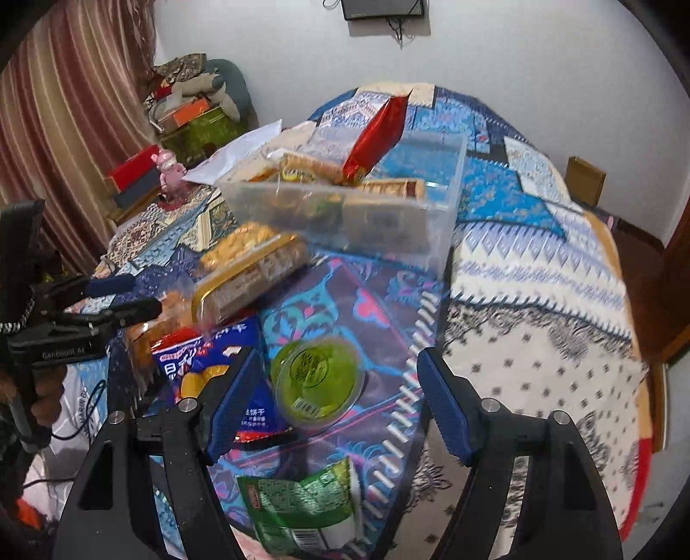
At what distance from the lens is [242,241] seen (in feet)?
0.798

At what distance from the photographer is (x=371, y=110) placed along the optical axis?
0.489 metres

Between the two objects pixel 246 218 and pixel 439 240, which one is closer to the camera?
pixel 439 240

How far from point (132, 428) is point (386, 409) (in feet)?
0.444

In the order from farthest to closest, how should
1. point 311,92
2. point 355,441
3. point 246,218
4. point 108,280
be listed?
point 311,92 → point 246,218 → point 108,280 → point 355,441

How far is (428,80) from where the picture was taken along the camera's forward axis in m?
0.988

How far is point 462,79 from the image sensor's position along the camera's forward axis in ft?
2.948

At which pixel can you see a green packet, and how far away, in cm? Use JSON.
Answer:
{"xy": [301, 504], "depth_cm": 9.6}

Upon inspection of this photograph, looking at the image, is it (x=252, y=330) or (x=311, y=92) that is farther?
(x=311, y=92)

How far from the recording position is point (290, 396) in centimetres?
13.9

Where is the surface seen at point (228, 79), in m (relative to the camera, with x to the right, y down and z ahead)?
(-0.681, -1.292, 1.191)

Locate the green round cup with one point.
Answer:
[318, 386]

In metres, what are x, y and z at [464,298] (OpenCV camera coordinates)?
(0.103, 0.010, 0.199)

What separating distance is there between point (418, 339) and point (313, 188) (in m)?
0.146

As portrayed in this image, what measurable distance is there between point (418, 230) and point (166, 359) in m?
0.209

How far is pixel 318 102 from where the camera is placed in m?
1.303

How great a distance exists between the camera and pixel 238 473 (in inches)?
5.01

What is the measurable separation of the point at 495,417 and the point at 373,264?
0.184 m

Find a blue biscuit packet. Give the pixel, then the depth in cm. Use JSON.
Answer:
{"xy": [205, 363], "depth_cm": 13.7}

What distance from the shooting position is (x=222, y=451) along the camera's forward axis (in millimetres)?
64
